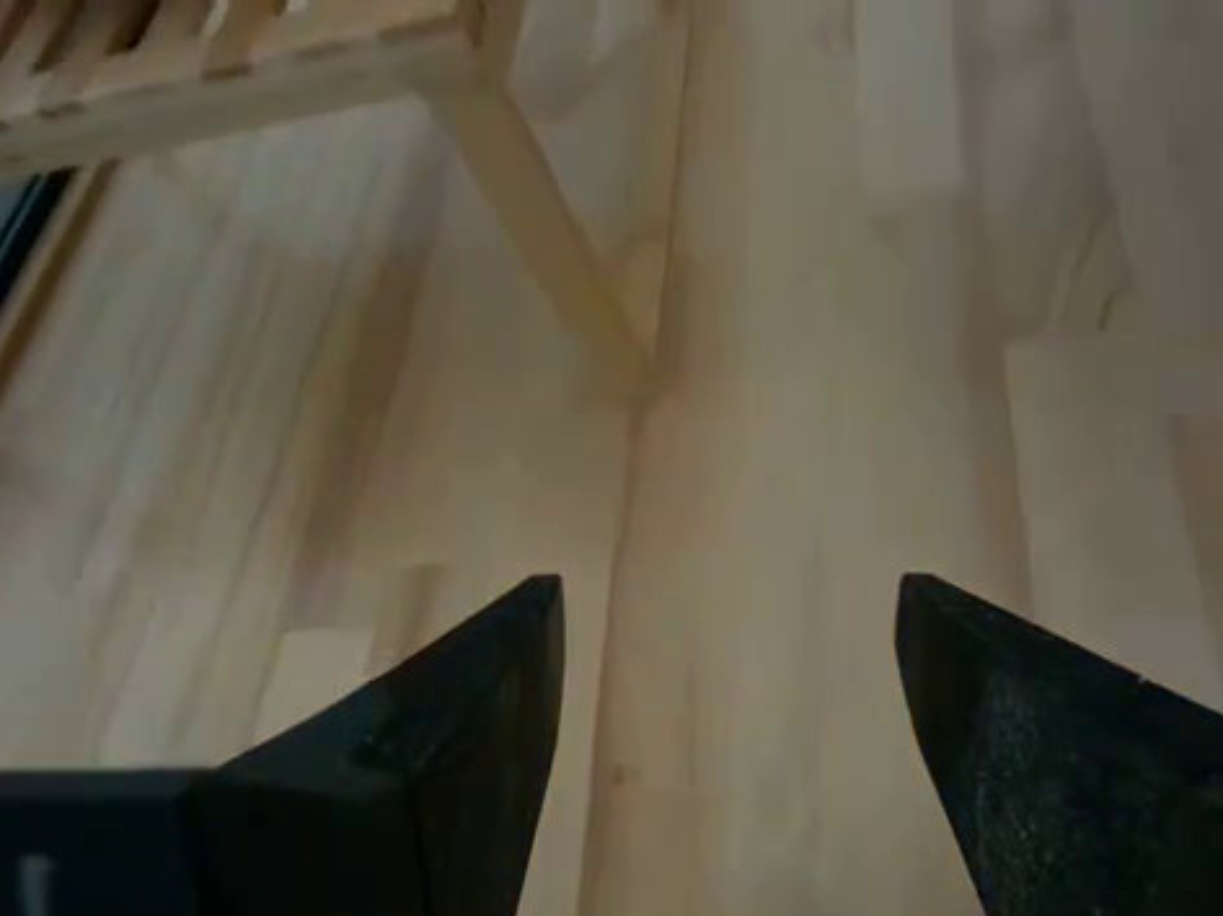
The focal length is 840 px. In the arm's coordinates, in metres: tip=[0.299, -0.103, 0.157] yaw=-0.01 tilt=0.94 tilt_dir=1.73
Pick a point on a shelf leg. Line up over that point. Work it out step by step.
Shelf leg: at (572, 260)
Going straight down, the gripper lands at: (835, 837)
Offset right in the picture ≈ -0.060 m
Offset up in the picture ≈ 0.159 m
Picture right, in the arm's axes = (cos(yaw), sin(yaw)) = (cos(-0.01), sin(-0.01)) = (1.000, -0.010)
Picture up, in the arm's axes = (-sin(yaw), cos(yaw)) = (0.010, 1.000)
Move = offset right × picture right + offset up × picture up = -0.060 × (1.000, -0.010) + 0.159 × (0.010, 1.000) = (-0.058, 0.160) m
New position = tip + move = (0.299, -0.103) + (-0.058, 0.160) = (0.241, 0.057) m
Distance to move = √((-0.058)² + 0.160²) = 0.170 m
Lined up to begin with (within 0.02 m)? 0.170 ≥ 0.02, so no
